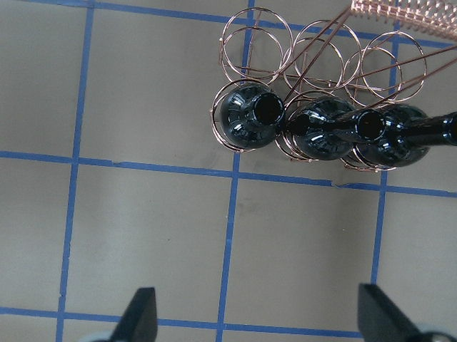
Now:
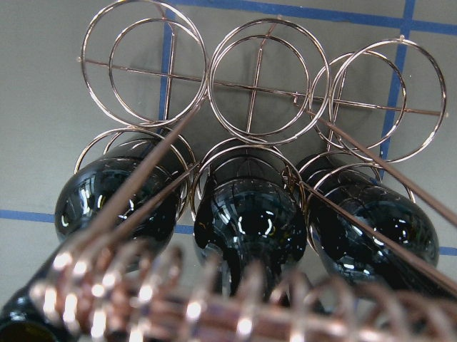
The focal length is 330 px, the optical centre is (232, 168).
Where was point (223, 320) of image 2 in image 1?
moved
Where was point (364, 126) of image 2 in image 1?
[375, 102]
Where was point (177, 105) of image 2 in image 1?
hidden
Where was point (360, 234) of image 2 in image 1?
[389, 124]
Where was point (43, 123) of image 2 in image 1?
[161, 100]
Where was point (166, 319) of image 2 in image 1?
moved
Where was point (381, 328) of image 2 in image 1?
on the gripper
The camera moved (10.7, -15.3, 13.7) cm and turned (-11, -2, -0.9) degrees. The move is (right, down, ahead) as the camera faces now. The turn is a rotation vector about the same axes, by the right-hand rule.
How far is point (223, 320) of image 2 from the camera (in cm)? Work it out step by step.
Match in image 1: it moved, so can't triangulate
Estimated depth: about 11.2 cm
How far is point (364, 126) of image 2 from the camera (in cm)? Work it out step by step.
Match in image 1: (375, 102)
Lens distortion: small
Corrected for the turn = (375, 102) rotated by (11, 2, 0.9) degrees = (400, 33)
Disparity in y = 33 - 126 = -93 px
Pixels from centre = 33 - 168 = -135 px
Depth = (focal length * move down - pixels from centre * move ahead) / disparity = (330 * (-15.3) - (-135) * 13.7) / (-93) = (-5049 - (-1849.5)) / (-93) = -3199.5 / (-93) = 34.4 cm
